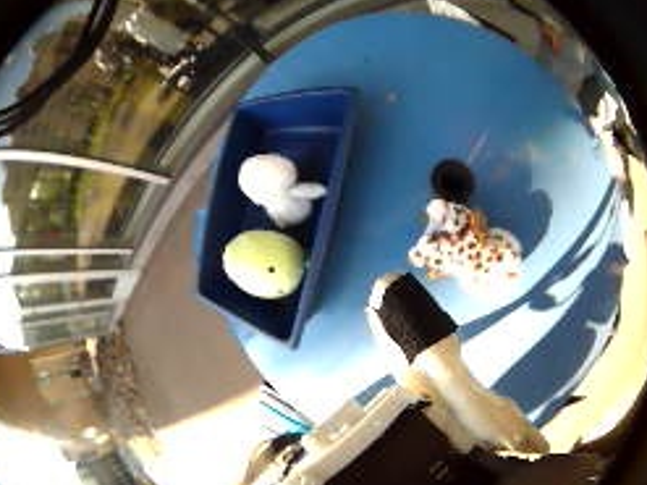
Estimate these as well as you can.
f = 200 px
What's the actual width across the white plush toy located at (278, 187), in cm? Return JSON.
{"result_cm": 7.8}
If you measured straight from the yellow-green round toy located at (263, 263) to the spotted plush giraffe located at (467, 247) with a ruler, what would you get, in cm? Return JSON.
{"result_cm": 26.0}
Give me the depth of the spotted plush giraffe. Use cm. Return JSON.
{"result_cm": 18.2}
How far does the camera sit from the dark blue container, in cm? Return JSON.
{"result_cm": 32.4}
